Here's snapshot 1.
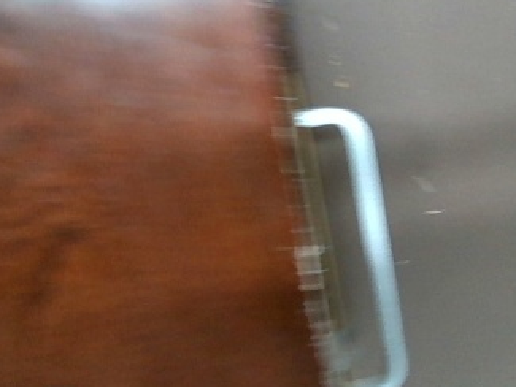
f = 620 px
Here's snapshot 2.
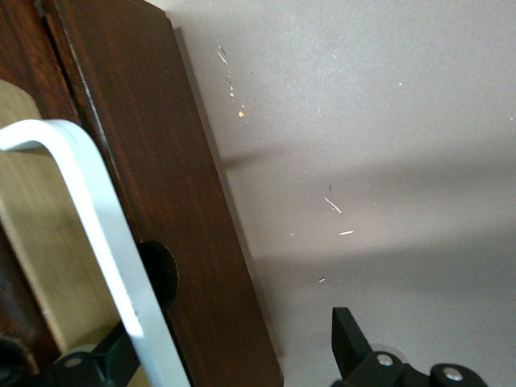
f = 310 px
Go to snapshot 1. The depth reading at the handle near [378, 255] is 48.5cm.
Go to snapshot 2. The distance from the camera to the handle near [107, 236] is 11.2cm.
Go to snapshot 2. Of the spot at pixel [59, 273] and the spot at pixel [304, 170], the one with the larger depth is the spot at pixel [304, 170].
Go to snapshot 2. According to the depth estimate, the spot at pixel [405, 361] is 25.1cm from the camera.
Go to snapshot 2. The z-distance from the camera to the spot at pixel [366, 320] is 25.5cm.
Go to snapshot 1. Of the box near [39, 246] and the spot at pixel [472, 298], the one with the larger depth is the spot at pixel [472, 298].
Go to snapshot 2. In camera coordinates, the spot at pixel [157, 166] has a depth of 18.6cm.
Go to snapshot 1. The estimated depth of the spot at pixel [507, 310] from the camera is 49.3cm.
